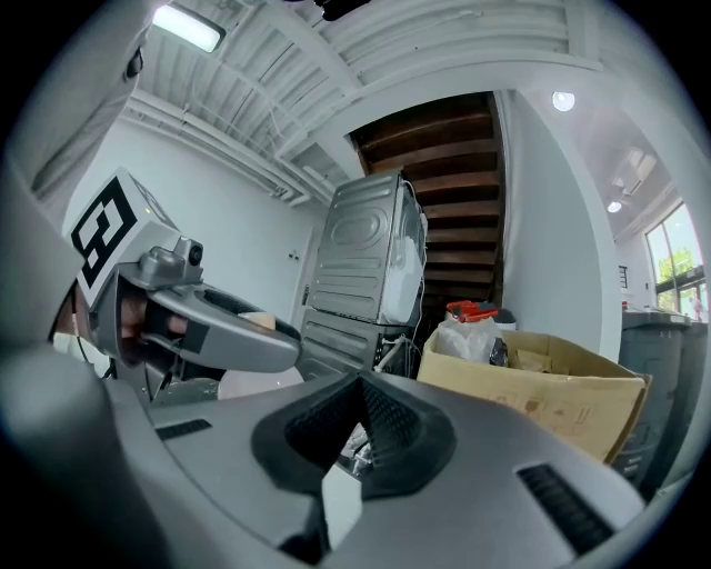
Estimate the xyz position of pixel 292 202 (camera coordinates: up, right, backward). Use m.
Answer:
(1.216, -0.947, -2.148)

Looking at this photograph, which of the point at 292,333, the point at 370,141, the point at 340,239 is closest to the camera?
the point at 292,333

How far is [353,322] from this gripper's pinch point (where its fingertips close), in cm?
66.1

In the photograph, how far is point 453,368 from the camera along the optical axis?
0.275 m

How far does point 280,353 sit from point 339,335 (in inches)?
28.11

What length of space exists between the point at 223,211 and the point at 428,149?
2.250 metres

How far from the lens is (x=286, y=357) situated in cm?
10.3

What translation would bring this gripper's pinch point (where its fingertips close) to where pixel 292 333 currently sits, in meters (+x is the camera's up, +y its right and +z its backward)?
(0.013, -0.050, -0.030)

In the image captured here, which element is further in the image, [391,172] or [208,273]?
[208,273]

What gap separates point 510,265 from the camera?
4.769ft

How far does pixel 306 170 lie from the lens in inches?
63.78

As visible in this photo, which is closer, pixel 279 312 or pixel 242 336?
pixel 242 336

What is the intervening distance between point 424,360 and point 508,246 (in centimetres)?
209.7

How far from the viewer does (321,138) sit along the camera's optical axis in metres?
1.223

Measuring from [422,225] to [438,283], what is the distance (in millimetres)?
1334

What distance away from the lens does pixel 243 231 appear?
1.783 metres

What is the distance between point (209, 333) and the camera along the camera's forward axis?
2.82 inches

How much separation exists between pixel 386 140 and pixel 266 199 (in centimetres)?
168.2

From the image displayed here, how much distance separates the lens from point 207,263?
1.475 m

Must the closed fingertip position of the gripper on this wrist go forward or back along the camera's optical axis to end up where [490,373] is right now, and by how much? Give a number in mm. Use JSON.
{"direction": "forward", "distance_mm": 125}

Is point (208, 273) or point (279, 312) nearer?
point (208, 273)

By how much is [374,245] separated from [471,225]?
1.336m

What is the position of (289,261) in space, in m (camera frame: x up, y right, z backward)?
(0.390, -1.039, -2.373)

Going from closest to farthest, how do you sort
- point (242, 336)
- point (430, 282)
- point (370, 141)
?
point (242, 336)
point (370, 141)
point (430, 282)

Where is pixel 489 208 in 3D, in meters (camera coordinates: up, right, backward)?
(0.730, 1.194, -1.220)

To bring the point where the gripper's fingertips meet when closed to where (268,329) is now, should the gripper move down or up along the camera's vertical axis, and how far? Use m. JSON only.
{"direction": "up", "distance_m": 0.024}

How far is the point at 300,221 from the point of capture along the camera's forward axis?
96.05 inches
